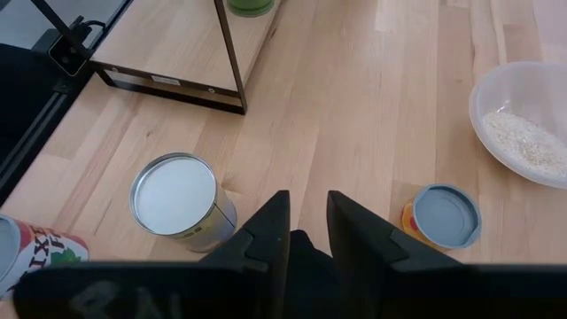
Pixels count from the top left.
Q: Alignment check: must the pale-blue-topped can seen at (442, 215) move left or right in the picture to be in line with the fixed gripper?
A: Left
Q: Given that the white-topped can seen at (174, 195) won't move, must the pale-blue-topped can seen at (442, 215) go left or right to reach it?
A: Left
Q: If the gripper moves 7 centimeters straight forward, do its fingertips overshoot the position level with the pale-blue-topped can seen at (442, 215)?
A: No
